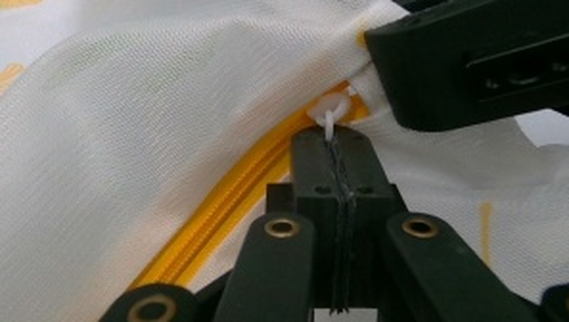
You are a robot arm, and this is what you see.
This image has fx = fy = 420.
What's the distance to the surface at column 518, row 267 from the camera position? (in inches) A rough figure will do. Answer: 5 in or so.
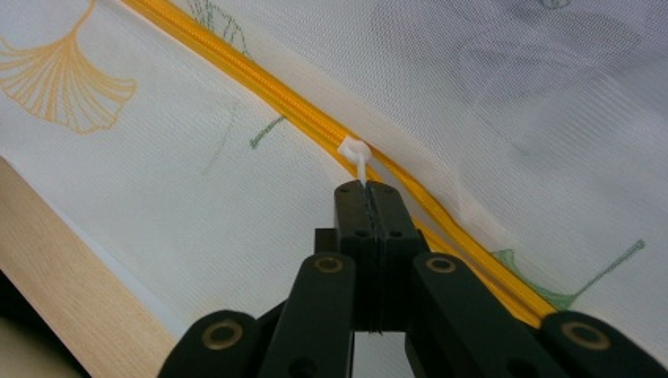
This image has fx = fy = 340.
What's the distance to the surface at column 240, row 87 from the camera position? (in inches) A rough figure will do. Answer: 6 in or so.
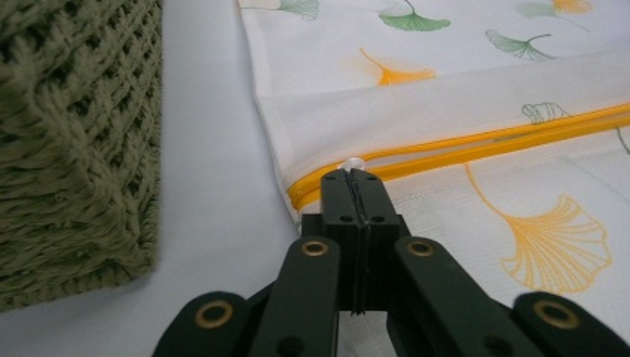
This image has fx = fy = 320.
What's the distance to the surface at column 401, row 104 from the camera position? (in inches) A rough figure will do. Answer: 7 in or so.
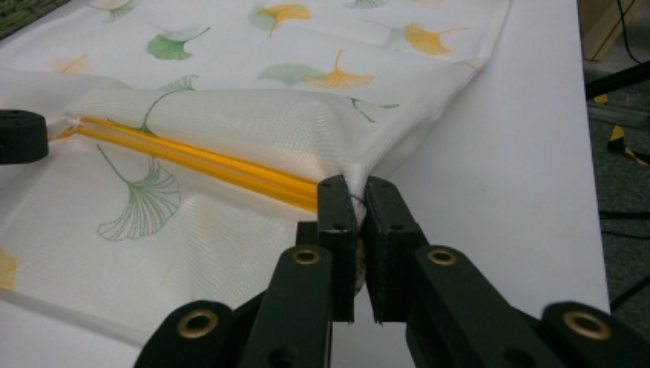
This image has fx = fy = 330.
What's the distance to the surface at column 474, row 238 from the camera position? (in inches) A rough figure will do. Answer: 7 in or so.
